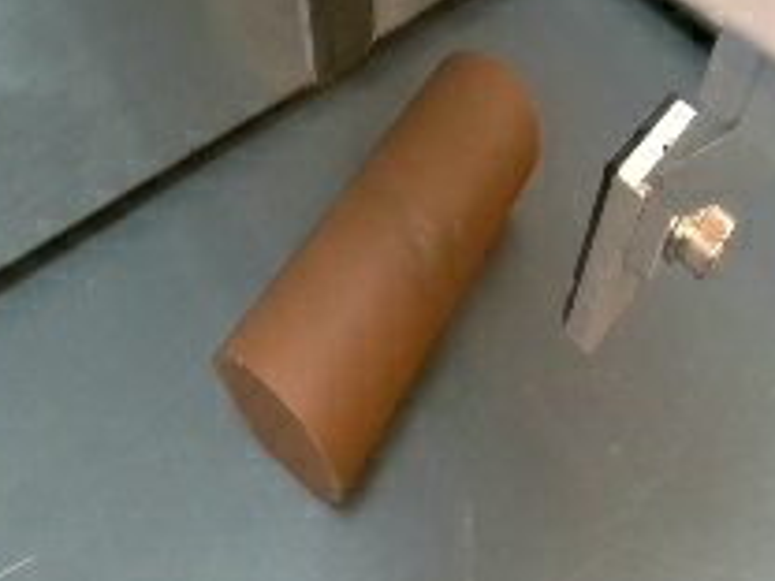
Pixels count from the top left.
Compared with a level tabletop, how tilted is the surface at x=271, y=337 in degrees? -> 8
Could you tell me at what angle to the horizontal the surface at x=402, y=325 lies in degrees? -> 56
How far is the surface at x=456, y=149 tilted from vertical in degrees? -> 74
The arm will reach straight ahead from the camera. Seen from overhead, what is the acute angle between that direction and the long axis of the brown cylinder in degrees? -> 40
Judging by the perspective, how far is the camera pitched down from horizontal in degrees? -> 54
